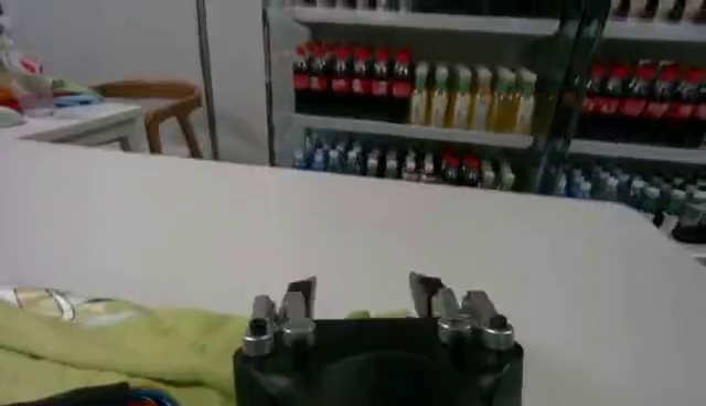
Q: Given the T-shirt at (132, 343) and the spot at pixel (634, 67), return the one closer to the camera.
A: the T-shirt at (132, 343)
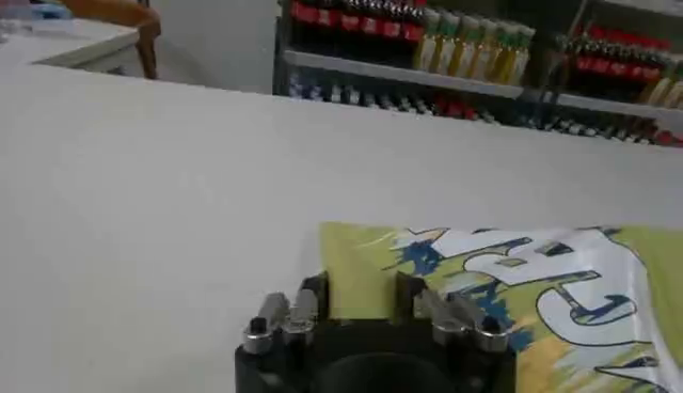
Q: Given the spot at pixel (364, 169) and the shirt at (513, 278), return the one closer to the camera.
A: the shirt at (513, 278)
